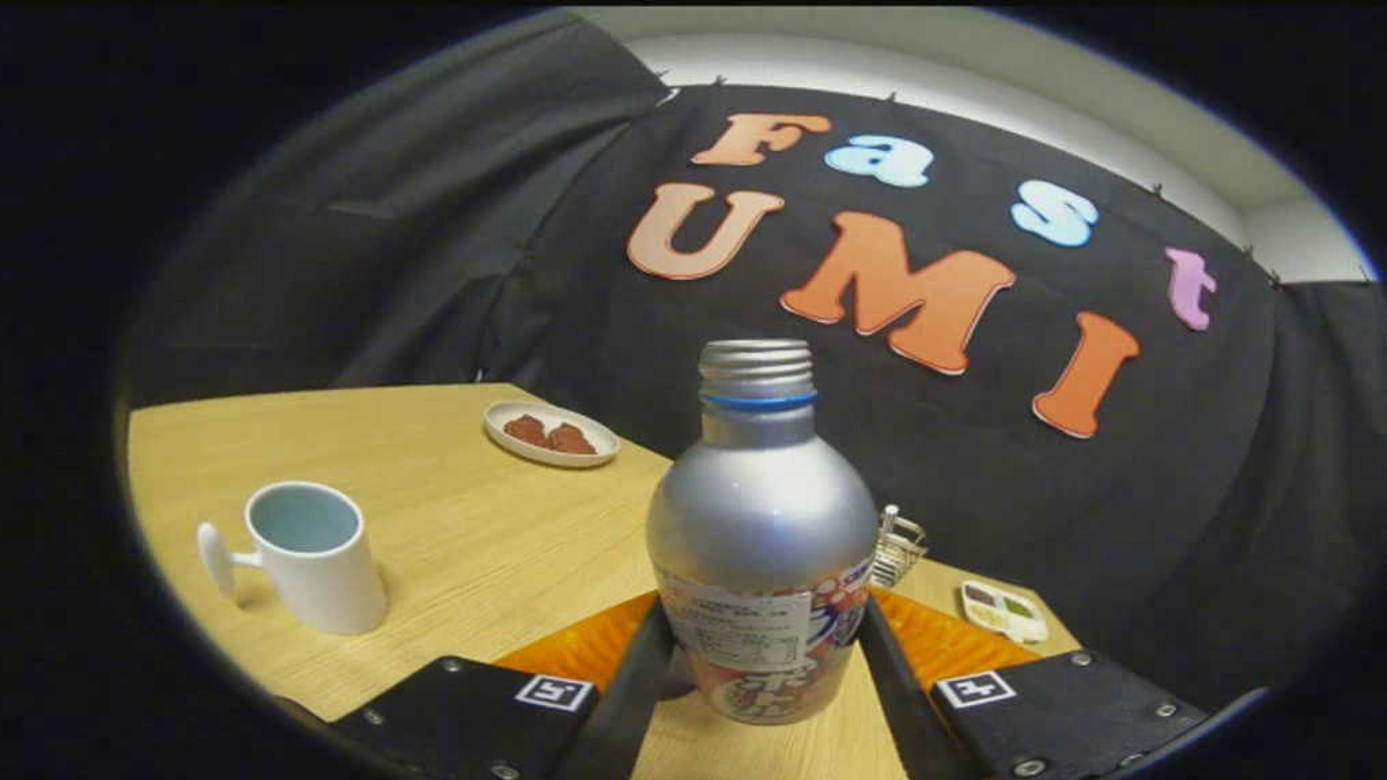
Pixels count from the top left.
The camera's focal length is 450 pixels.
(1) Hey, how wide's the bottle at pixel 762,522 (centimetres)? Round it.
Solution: 6 cm.
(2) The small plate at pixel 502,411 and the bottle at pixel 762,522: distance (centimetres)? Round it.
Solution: 65 cm.
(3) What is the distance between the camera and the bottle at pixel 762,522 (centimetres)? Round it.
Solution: 10 cm.
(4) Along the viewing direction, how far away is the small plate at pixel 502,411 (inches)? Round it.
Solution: 24 in.
